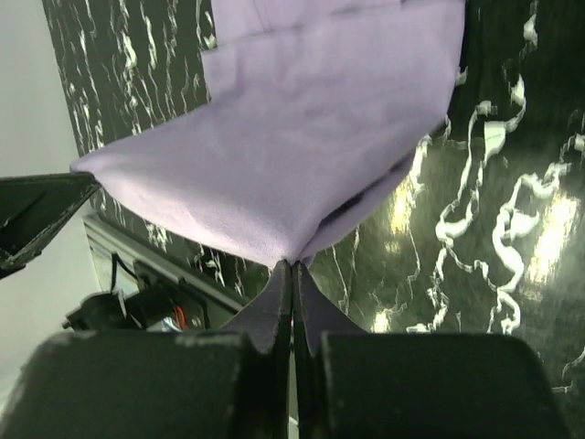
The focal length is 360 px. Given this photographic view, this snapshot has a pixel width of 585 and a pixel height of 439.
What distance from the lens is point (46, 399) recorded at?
3.1 cm

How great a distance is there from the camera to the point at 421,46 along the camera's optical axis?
0.232 meters

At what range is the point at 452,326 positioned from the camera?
299mm

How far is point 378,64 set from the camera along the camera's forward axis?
0.825 ft

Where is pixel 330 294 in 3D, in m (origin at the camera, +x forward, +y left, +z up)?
(0.376, -0.036, -0.075)

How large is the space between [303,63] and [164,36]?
21.2 cm

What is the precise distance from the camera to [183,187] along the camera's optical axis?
21.5 cm

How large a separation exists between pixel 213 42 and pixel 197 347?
1.272 ft

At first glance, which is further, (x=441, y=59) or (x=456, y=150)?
(x=456, y=150)

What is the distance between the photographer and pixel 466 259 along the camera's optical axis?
272mm

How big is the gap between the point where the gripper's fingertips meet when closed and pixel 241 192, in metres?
0.066

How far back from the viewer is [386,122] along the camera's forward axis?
250 mm

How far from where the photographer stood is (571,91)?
0.663ft

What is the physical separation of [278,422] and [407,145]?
21.2cm

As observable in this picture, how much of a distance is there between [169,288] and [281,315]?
54.8cm

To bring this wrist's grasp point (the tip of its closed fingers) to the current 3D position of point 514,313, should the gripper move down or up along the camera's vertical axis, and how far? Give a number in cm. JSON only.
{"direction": "down", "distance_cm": 4.7}

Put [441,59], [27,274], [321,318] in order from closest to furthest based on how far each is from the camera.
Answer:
[321,318], [441,59], [27,274]

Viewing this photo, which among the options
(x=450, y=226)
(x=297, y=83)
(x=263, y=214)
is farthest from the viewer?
(x=297, y=83)

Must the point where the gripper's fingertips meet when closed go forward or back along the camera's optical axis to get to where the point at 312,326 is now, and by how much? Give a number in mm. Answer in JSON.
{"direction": "back", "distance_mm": 66}

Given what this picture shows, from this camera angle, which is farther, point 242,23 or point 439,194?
point 242,23

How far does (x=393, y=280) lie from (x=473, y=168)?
4.75 inches

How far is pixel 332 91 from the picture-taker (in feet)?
0.912

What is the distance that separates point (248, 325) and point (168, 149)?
8.19 inches

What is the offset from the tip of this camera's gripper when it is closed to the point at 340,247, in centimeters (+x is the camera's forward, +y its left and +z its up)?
(19.8, -4.5, -0.4)

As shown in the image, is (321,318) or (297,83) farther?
(297,83)

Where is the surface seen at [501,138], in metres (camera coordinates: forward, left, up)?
(0.231, -0.134, 0.055)

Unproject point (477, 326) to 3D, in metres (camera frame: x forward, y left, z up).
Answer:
(0.285, -0.145, -0.082)
